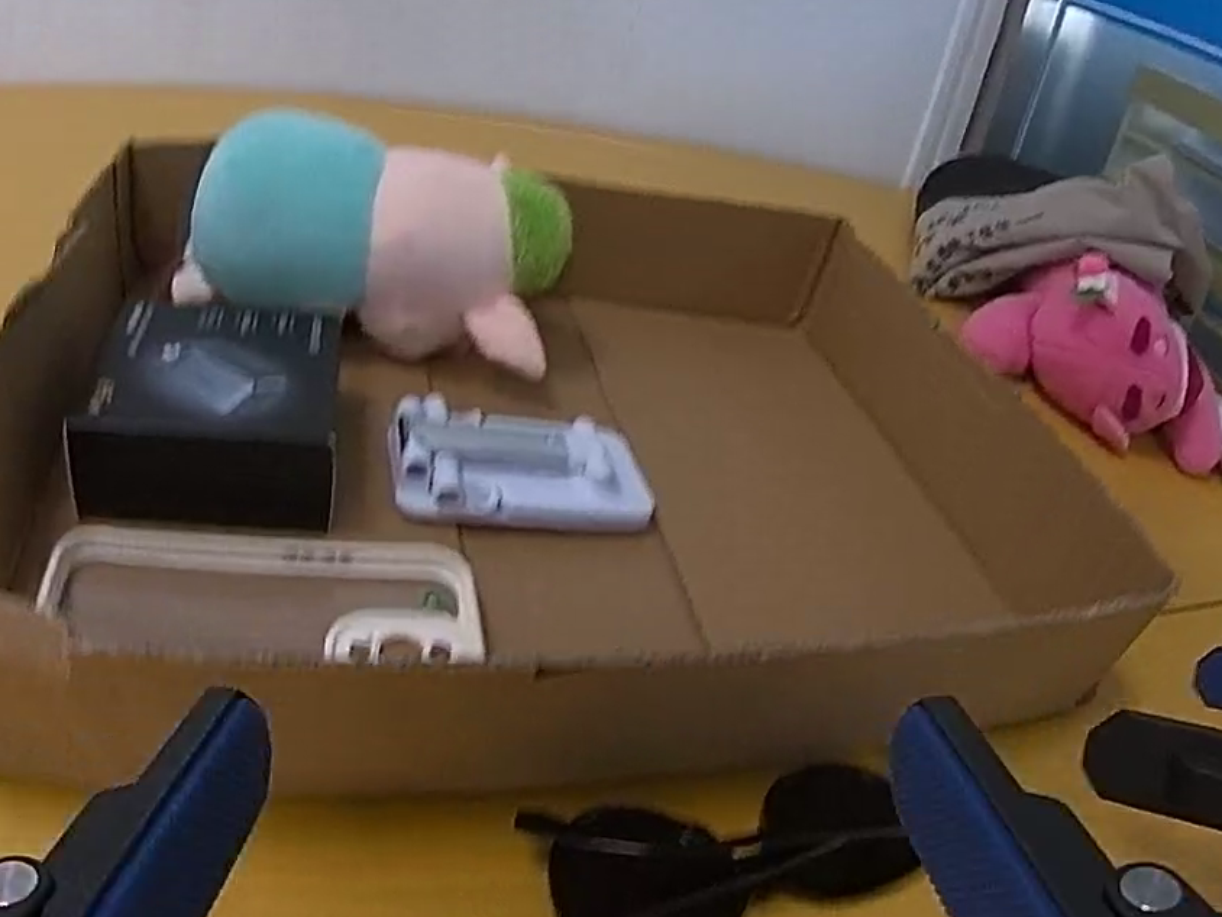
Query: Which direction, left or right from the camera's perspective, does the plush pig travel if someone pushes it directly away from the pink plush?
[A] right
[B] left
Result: B
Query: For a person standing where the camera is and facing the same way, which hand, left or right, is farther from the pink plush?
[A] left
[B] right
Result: A
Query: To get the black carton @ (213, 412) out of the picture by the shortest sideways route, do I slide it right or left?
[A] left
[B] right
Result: A
